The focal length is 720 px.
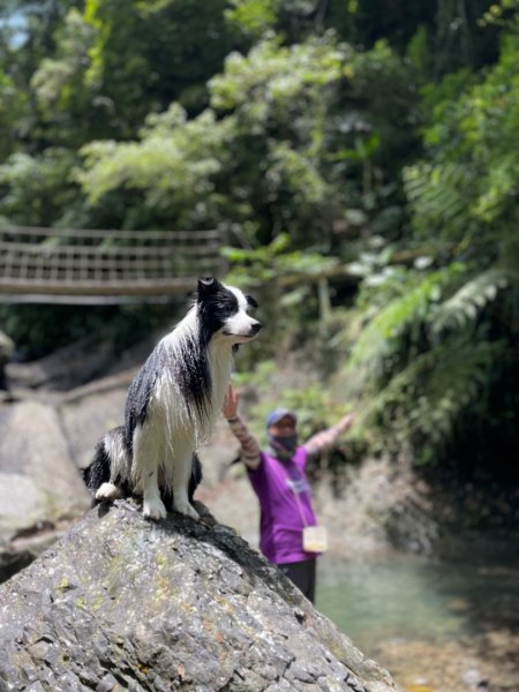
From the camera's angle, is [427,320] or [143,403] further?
[427,320]

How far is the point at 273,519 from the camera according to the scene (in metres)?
3.27

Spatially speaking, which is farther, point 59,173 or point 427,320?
point 59,173

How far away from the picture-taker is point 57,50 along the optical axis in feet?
45.9

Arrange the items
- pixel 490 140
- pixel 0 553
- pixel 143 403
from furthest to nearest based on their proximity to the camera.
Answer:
pixel 490 140, pixel 0 553, pixel 143 403

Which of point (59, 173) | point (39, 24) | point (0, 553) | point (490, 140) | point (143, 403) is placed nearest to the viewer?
point (143, 403)

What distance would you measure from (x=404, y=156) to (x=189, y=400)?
9781 mm

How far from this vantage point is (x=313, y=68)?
1020 cm

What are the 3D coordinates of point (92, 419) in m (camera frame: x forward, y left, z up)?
(9.32, 2.16, -0.95)

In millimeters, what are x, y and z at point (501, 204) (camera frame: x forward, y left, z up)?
(6078, -2044, 1195)

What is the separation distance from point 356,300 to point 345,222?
295cm

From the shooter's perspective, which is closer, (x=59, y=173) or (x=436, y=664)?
(x=436, y=664)

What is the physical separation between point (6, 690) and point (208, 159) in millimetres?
9071

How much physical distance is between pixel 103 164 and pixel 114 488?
8.09 metres

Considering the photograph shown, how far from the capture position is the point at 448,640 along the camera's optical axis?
4645 mm

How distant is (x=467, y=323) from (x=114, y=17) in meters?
8.86

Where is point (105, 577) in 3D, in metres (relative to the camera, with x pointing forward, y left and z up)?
(2.31, 0.50, -0.74)

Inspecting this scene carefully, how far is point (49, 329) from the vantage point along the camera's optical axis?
13.3 m

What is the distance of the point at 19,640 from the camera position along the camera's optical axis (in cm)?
218

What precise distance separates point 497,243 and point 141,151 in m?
5.06

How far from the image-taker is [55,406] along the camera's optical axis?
9.62m

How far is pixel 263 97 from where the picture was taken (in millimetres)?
10727

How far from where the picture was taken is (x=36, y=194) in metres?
12.7
